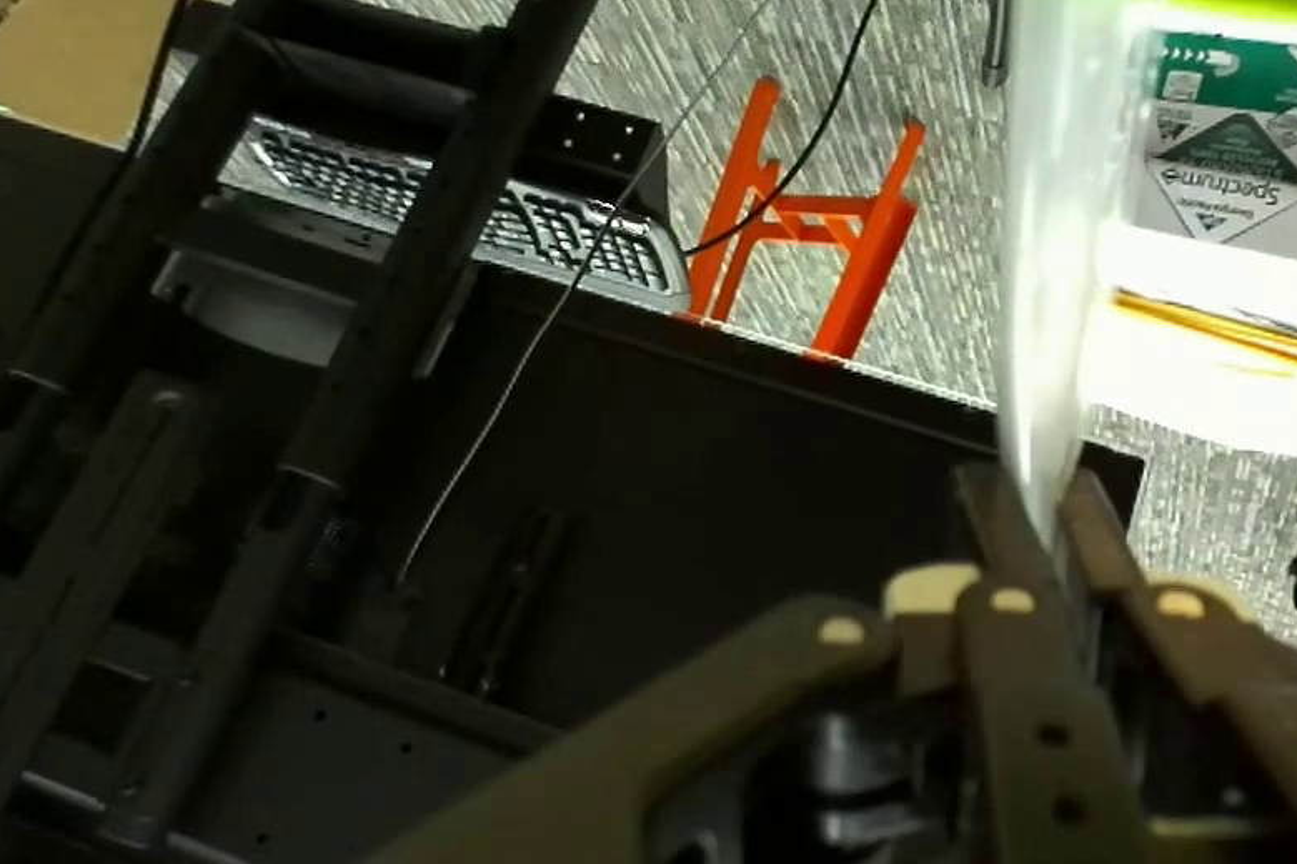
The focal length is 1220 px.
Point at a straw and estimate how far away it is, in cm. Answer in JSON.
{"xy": [1073, 158], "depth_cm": 14.9}
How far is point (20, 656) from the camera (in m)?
0.93
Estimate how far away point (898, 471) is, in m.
1.01
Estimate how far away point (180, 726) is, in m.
0.90
